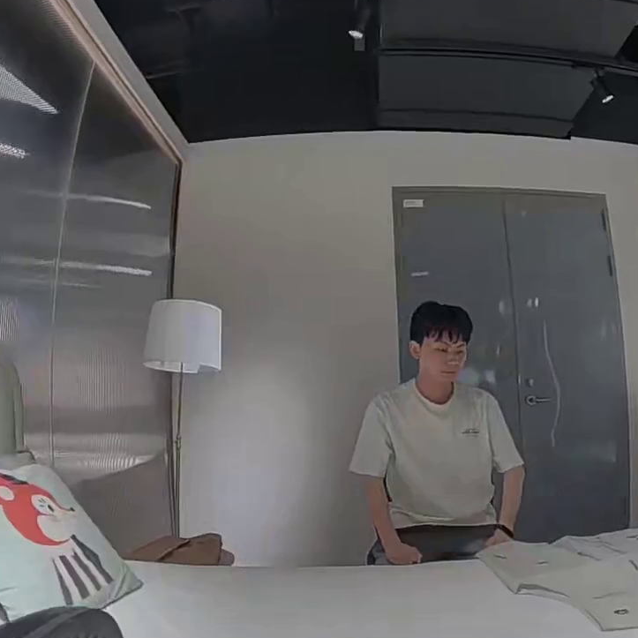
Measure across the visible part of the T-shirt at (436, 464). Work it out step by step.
Physical span ≈ 39.7 cm
Opposite edges: (434, 403), (438, 523)
Span in the image = sqrt((438 - 434)^2 + (523 - 403)^2) = 120 px
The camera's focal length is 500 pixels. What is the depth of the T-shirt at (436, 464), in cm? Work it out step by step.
Depth = focal length * physical span / span in the image = 500 * 39.7 / 120 = 165.4 cm
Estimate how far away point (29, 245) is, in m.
1.45
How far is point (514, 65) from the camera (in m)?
2.34
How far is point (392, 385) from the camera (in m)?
2.87
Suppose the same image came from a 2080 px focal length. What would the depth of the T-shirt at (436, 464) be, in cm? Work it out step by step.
Depth = focal length * physical span / span in the image = 2080 * 39.7 / 120 = 688.1 cm
